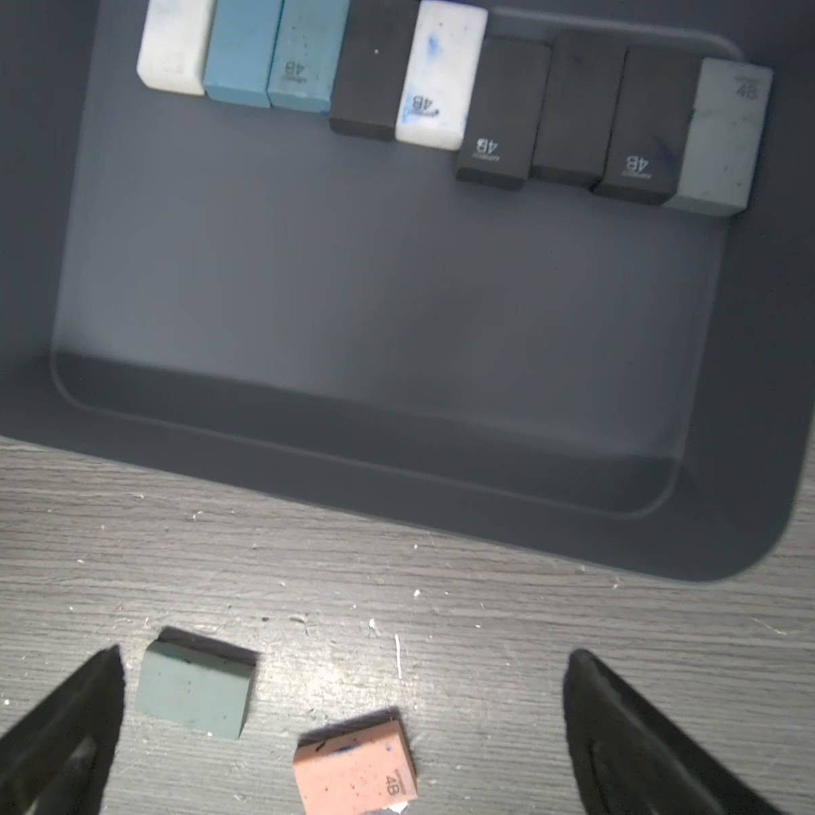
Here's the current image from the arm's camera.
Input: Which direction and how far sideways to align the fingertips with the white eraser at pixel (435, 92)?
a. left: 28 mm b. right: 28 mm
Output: b
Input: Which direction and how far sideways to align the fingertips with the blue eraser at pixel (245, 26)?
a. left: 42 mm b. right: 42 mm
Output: a
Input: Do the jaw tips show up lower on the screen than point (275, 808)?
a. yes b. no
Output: b
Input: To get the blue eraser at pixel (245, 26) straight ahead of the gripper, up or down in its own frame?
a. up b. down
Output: a
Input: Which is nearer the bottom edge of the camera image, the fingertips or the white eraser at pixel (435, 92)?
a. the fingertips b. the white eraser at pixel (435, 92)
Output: a
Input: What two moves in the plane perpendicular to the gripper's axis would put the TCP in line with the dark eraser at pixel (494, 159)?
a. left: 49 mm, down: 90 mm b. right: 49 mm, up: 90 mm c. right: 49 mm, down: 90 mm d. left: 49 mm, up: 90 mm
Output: b
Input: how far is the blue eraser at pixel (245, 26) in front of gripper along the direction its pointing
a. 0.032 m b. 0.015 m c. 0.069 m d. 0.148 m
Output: d
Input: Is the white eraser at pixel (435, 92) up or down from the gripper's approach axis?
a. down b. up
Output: b
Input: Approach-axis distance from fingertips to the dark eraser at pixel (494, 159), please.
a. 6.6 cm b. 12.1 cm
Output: b
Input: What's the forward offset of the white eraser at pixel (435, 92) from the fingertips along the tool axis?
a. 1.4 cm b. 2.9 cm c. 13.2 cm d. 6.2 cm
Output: c
